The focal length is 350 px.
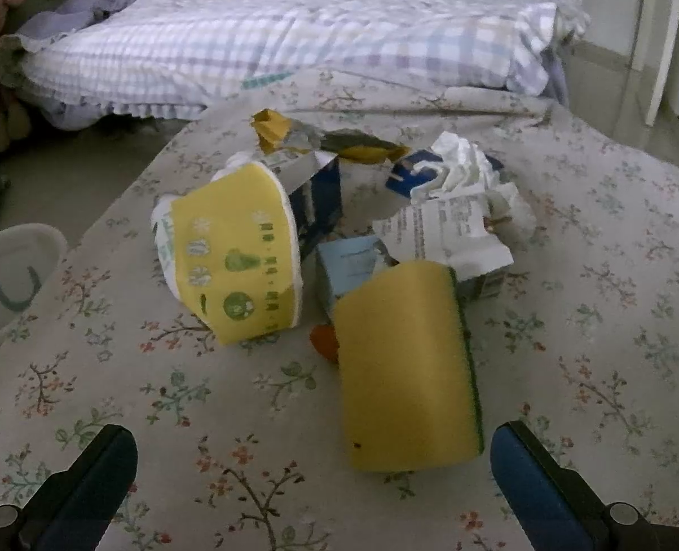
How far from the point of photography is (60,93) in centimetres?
90.2

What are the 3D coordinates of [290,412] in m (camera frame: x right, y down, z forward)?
(-0.027, 0.077, 0.206)

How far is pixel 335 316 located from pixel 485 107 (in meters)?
0.34

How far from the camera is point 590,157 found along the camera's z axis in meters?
0.39

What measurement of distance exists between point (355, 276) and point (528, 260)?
13.7 centimetres

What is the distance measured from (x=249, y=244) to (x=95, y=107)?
1.07 m

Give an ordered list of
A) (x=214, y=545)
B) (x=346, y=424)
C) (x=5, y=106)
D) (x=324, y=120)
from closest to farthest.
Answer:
(x=214, y=545) < (x=346, y=424) < (x=324, y=120) < (x=5, y=106)

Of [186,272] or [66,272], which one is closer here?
[186,272]

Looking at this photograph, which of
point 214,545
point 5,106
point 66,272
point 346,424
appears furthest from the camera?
point 5,106

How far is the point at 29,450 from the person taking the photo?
17.0cm

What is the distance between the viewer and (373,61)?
443 mm

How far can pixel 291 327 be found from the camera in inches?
9.27

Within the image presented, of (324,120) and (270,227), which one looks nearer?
(270,227)

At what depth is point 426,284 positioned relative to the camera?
178mm

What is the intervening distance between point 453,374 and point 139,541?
177mm

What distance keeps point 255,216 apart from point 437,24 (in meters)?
0.36

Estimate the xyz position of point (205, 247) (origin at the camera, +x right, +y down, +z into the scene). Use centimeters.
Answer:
(-8.1, -1.7, 22.3)

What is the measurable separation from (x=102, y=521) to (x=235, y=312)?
16.0 centimetres

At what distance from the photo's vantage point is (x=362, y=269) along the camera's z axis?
0.24 metres

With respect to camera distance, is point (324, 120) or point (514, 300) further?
point (324, 120)

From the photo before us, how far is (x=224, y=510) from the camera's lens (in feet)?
0.53

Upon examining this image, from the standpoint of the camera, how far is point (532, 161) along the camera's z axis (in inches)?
14.61

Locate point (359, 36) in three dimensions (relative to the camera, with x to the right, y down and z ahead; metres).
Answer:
(0.033, -0.328, 0.453)
